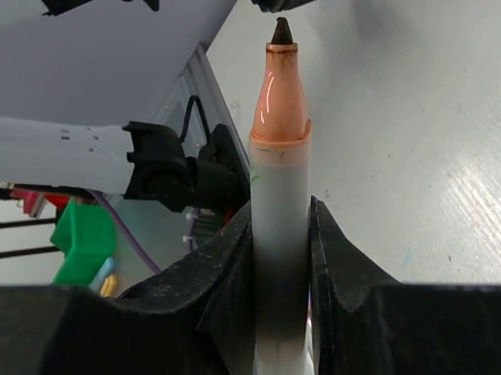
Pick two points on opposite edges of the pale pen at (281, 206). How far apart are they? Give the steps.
Real size ~ 1.4 cm
Endpoints: (251, 206), (309, 207)
Size in pixels = sqrt((309 - 251)**2 + (207 - 206)**2) = 58 px
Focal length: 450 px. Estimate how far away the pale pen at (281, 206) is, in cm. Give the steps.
Depth = focal length * real size / size in pixels = 450 * 1.4 / 58 = 10.9 cm
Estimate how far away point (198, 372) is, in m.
0.06
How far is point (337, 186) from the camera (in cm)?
45.4
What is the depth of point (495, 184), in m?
0.33
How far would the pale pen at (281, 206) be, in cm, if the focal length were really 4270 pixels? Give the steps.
Depth = focal length * real size / size in pixels = 4270 * 1.4 / 58 = 103.1 cm
